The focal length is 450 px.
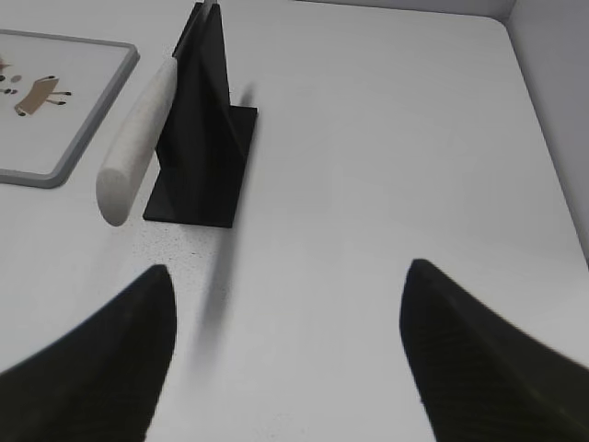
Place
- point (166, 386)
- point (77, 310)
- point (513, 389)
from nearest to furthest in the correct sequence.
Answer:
point (513, 389)
point (166, 386)
point (77, 310)

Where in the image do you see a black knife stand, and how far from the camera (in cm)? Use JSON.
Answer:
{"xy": [202, 138], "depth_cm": 37.4}

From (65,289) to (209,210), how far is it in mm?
126

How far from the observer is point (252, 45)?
22.00 inches

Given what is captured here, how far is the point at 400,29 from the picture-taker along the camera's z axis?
0.591 m

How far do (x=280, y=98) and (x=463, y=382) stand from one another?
44.2 cm

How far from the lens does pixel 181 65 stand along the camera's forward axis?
322mm

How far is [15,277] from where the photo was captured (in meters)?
0.354

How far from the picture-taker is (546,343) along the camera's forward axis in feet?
1.108

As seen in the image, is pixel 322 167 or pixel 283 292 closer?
pixel 283 292

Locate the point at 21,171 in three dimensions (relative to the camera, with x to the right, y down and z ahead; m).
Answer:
(-0.248, -0.029, 0.412)

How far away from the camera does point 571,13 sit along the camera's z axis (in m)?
0.471

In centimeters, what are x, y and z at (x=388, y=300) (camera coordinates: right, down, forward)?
(7.2, 7.5, 35.3)

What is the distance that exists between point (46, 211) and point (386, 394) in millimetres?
316

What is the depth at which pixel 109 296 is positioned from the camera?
347 millimetres

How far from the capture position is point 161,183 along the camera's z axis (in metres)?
0.413

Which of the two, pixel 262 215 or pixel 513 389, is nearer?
pixel 513 389

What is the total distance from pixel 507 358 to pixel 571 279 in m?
0.354
